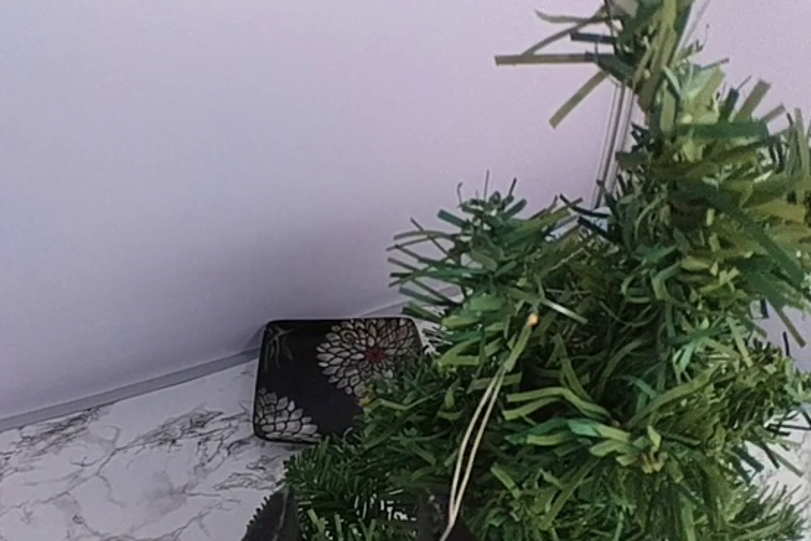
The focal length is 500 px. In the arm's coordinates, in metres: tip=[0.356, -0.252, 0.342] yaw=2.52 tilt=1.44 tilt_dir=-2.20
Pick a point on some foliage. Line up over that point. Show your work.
Foliage: pixel (646, 411)
Going straight down, the gripper lands: below the picture
Offset right in the picture: about 0.047 m
Offset up in the picture: about -0.004 m
Picture right, in the arm's axes = (cos(yaw), sin(yaw)) = (cos(2.52), sin(2.52)) = (-0.813, 0.582)
Picture up, in the arm's axes = (-sin(yaw), cos(yaw)) = (-0.582, -0.813)
Move = offset right * picture right + offset up * picture up = 0.047 * (-0.813, 0.582) + (-0.004) * (-0.582, -0.813) = (-0.036, 0.031) m
New position = tip + move = (0.356, -0.252) + (-0.036, 0.031) = (0.320, -0.221) m
Distance to move = sqrt((-0.036)^2 + 0.031^2) = 0.048 m
Lined up already (within 0.02 m)? 0.048 >= 0.02, so no
